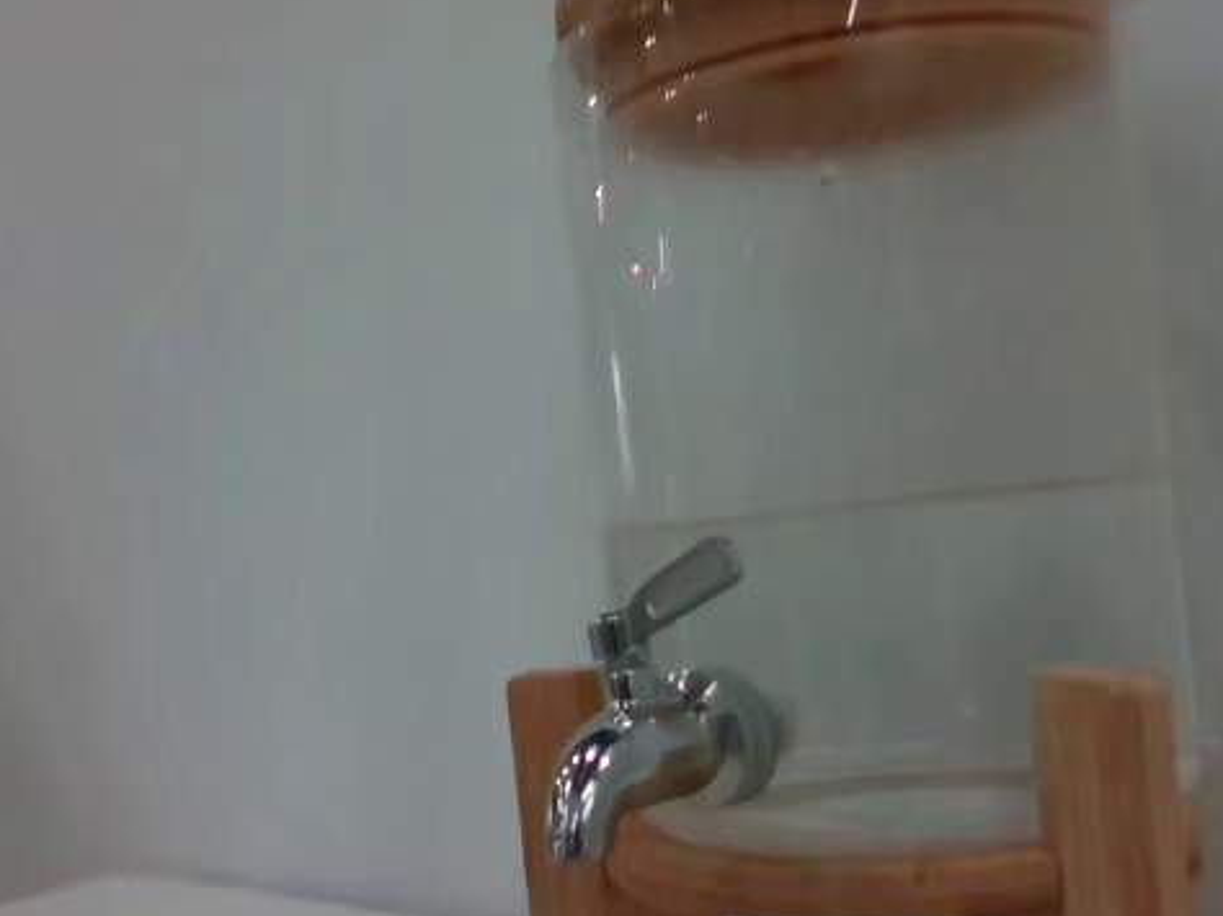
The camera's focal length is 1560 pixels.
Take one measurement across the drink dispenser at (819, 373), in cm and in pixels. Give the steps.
Real size: about 14.5 cm
Endpoints: (591, 383), (1158, 359)
Apparent size = sqrt((1158 - 591)^2 + (383 - 359)^2) = 568 px
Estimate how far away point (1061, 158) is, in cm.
37.6
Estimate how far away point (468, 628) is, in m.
0.72
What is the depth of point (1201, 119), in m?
0.47
